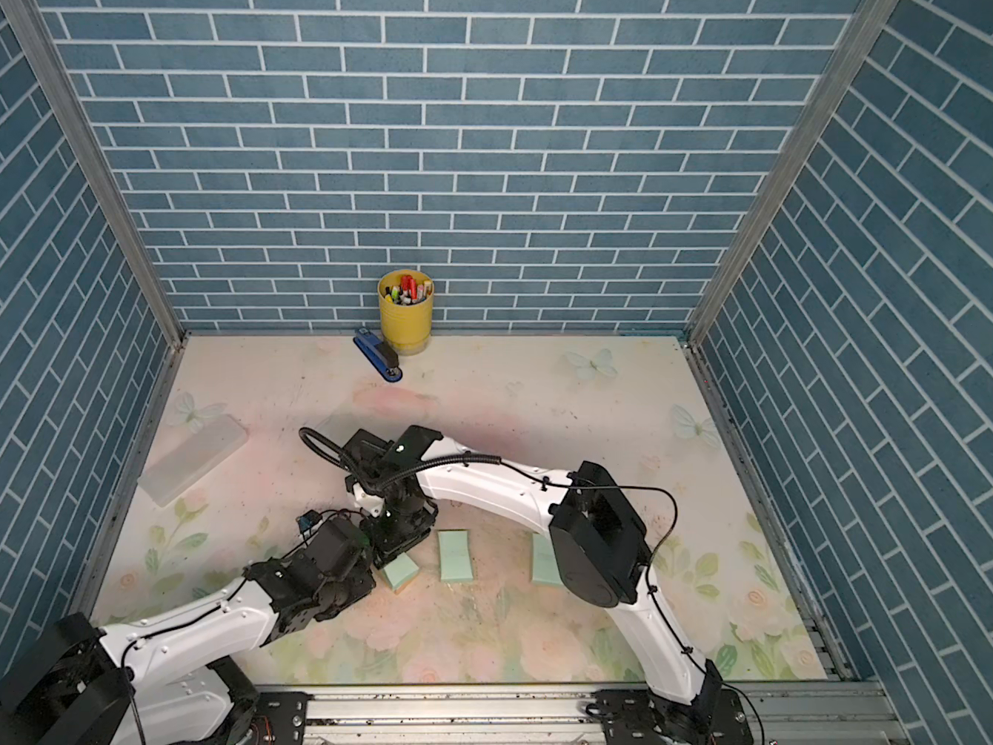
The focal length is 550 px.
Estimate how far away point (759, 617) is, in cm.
85.7
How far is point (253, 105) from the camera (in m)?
0.884
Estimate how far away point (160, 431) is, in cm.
107.3
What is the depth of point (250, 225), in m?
1.058
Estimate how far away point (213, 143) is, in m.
0.931
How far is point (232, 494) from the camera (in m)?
0.983
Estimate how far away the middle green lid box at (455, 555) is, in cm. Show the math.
Real size ≈ 8.6 cm
Edges: (455, 528), (455, 582)
Size in the image = 582 - 528 = 54 px
Distance = focal length × real size / size in the image = 550 × 8.6 / 54 = 87.6 cm
